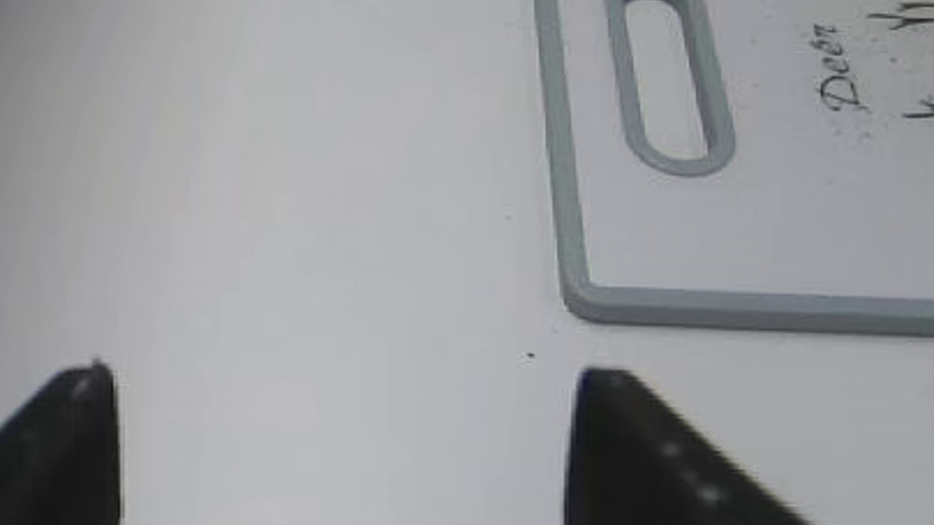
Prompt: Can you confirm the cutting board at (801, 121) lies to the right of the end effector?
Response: yes

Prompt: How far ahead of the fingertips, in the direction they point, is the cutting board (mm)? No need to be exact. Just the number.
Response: 308

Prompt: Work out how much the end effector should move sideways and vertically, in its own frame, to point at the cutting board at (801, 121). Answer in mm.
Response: 178 to the right, 68 down

